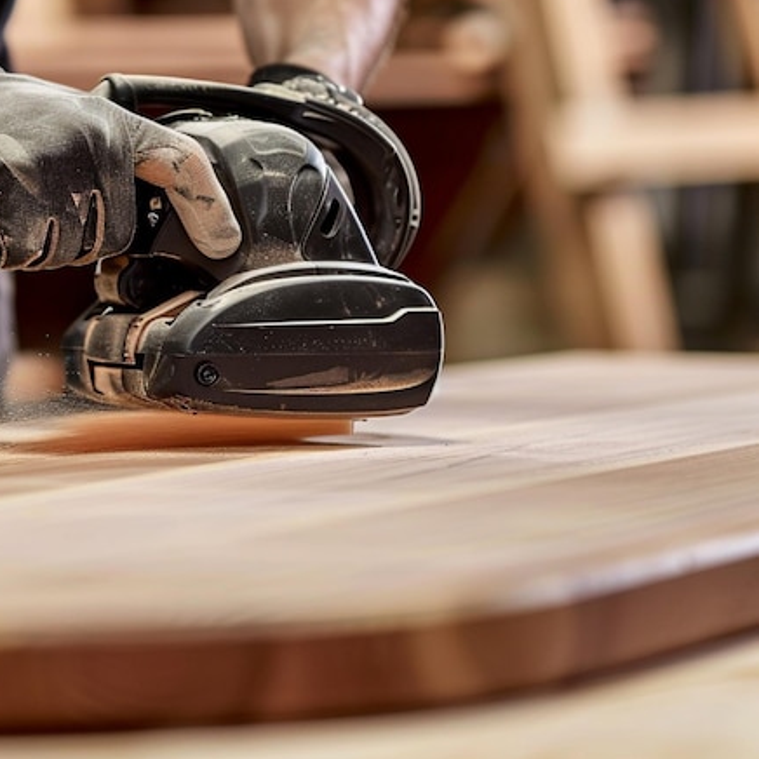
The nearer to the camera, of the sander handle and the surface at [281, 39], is the sander handle.
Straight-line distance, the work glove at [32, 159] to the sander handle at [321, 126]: 0.23 m.
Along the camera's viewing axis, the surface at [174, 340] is 1.43 m out.
